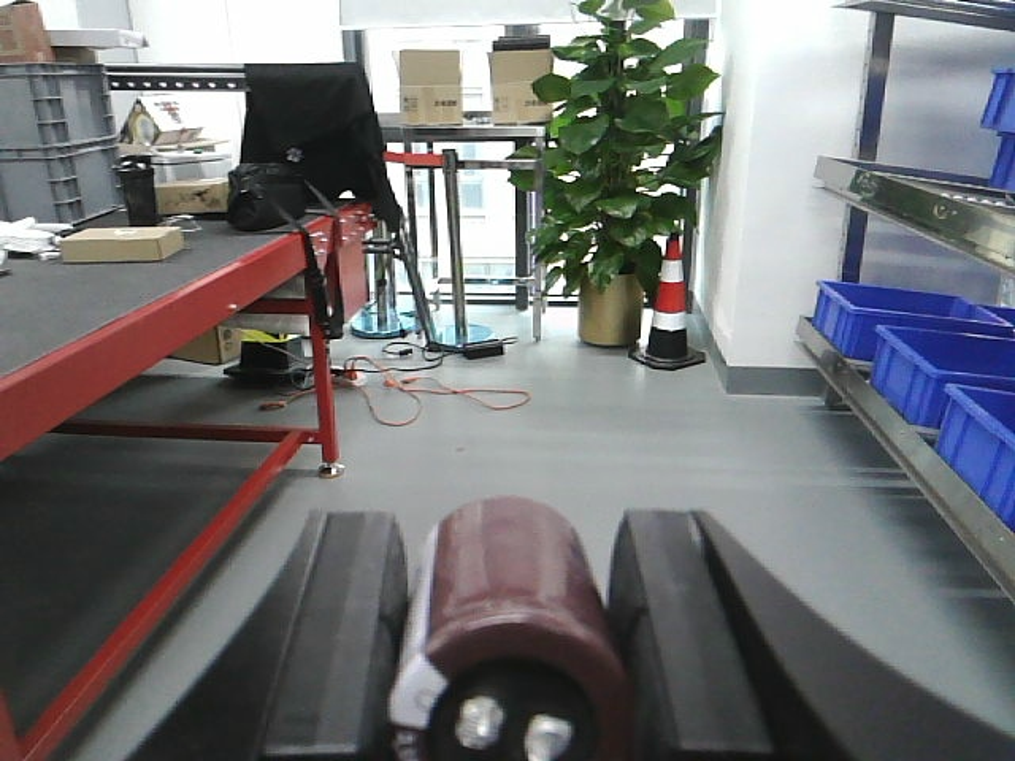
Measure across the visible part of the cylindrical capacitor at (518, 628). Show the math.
Physical size ≈ 2.3 cm
Endpoints: (406, 628), (609, 628)
Size in the image = 609 - 406 = 203 px
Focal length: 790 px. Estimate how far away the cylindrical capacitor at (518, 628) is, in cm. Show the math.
Distance from the camera = focal length * physical size / size in the image = 790 * 2.3 / 203 = 9.0 cm
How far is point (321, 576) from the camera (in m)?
0.095
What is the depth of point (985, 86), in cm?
241.8
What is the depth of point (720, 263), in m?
2.971
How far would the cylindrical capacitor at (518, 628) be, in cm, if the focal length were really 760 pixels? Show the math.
Distance from the camera = focal length * physical size / size in the image = 760 * 2.3 / 203 = 8.6 cm
